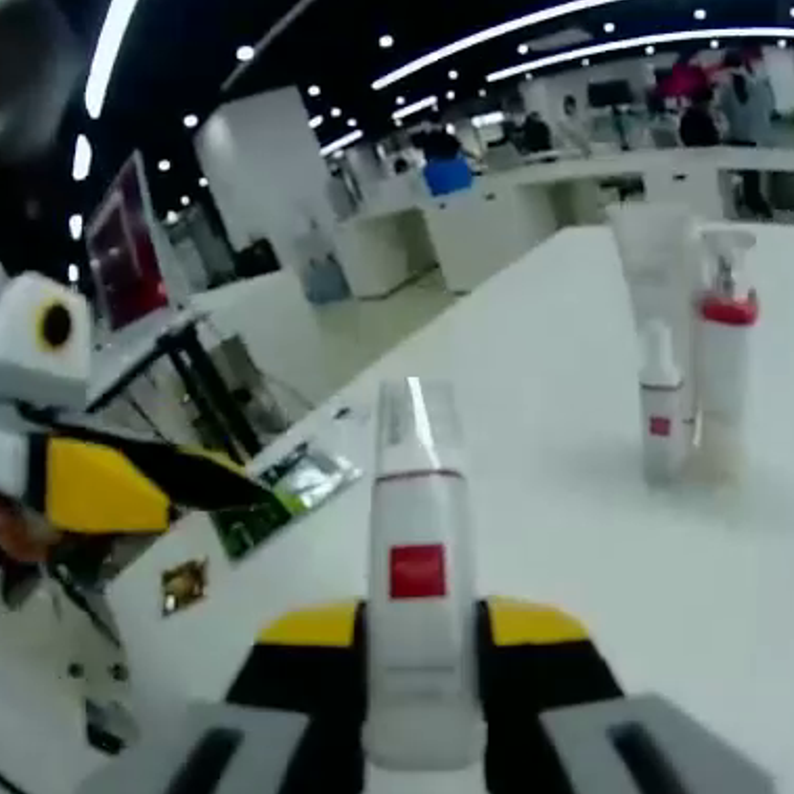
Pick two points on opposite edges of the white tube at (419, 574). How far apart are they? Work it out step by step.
Real span ≈ 2.6 cm
Endpoints: (369, 574), (472, 574)
Span in the image = 472 - 369 = 103 px
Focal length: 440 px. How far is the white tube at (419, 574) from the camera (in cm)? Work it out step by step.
Depth = focal length · real span / span in the image = 440 · 2.6 / 103 = 11.1 cm
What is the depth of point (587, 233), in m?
0.92
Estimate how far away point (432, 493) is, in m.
0.12
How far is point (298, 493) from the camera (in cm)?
42.5
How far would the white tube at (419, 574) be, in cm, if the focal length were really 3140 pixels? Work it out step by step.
Depth = focal length · real span / span in the image = 3140 · 2.6 / 103 = 79.3 cm
